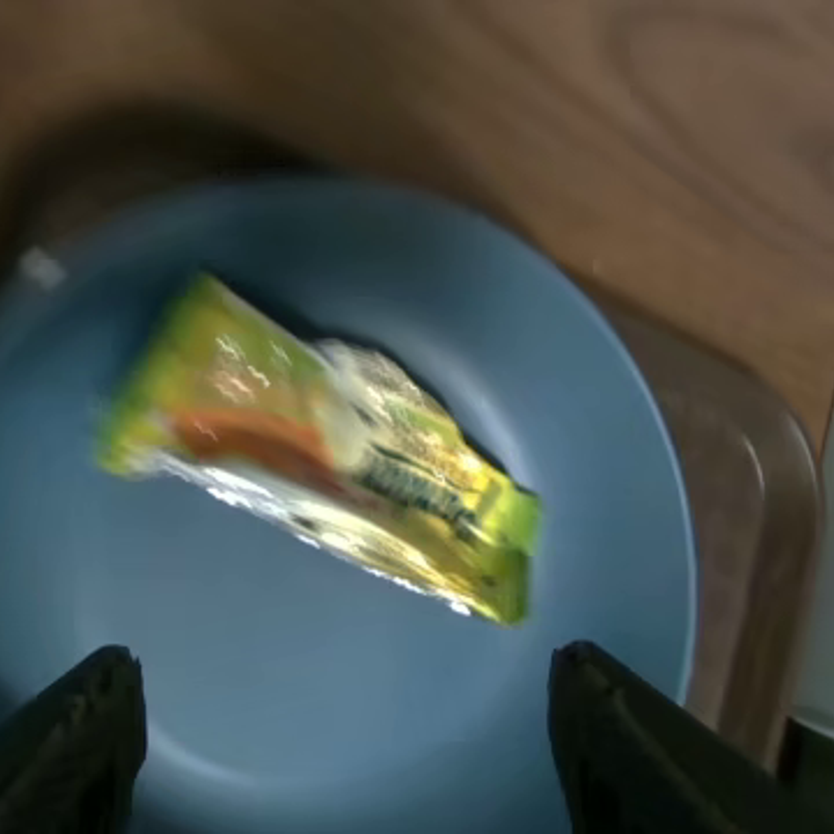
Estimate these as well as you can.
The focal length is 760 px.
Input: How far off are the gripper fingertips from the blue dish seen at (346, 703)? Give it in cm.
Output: Around 14.1 cm
